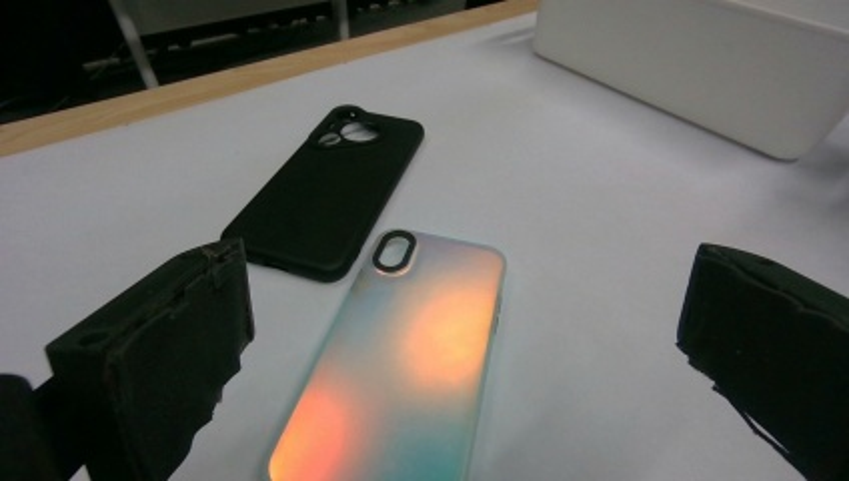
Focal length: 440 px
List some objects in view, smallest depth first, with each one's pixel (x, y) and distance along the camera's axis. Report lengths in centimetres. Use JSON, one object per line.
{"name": "iridescent phone case", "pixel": [393, 391], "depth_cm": 18.8}
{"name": "black phone case", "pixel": [313, 219], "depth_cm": 25.5}
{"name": "white plastic box", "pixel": [771, 77], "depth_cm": 30.9}

